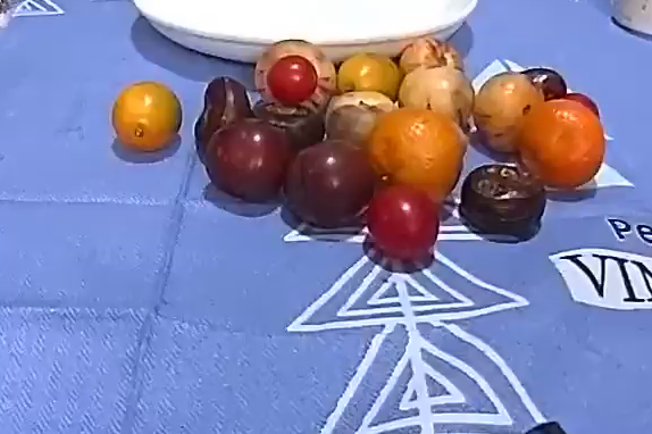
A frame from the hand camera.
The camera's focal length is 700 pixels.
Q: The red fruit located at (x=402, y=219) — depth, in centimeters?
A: 28.7
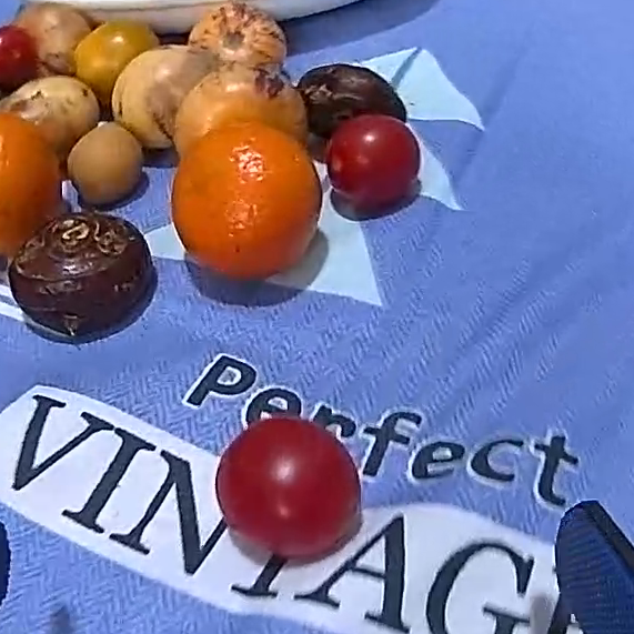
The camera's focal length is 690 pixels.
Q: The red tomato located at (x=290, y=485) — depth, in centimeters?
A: 13.9
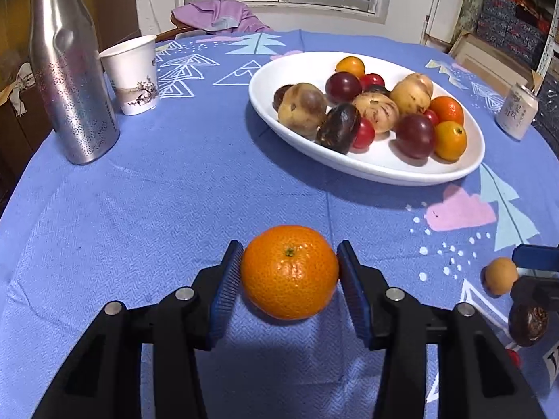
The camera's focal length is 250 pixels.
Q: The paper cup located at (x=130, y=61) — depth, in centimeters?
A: 20.0
